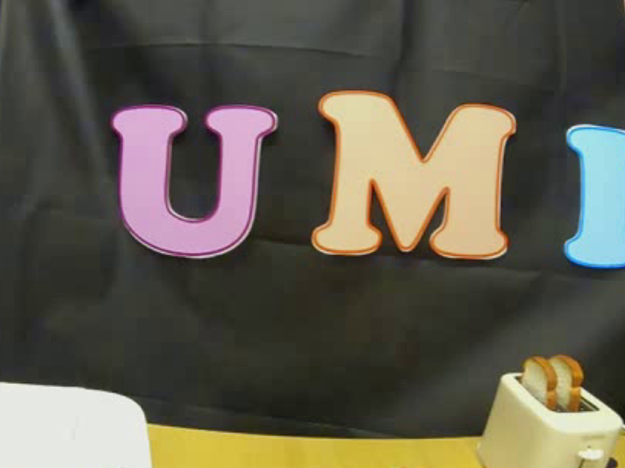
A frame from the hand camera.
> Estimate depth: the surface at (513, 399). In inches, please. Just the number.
22.9
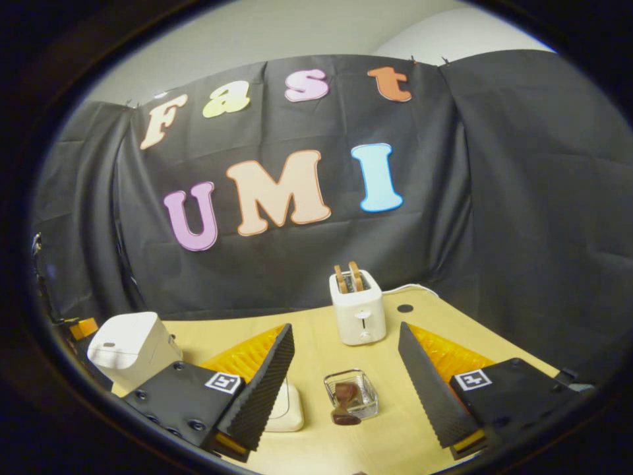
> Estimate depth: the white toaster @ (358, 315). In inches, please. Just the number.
18.3
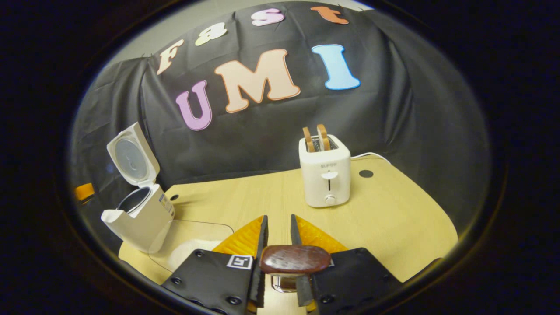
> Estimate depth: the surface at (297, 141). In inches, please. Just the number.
25.6
